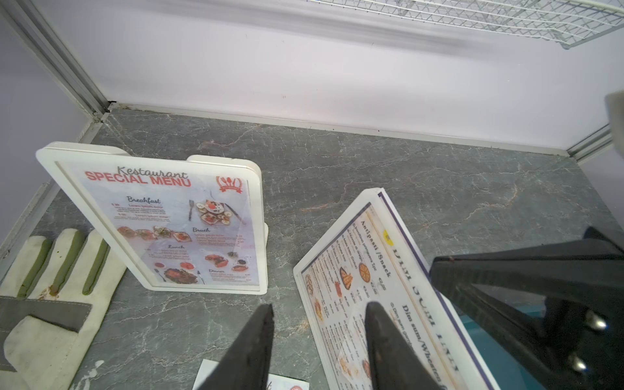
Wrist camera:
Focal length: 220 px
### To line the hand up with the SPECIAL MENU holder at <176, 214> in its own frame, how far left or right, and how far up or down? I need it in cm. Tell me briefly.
Go 13.3 cm left and 2.5 cm down.

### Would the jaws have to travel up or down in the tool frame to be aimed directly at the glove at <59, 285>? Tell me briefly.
Shift down.

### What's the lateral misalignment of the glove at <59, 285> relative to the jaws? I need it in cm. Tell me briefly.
Just about 34.6 cm left.

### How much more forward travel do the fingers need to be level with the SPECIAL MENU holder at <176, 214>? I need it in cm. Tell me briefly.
Around 11.7 cm forward.

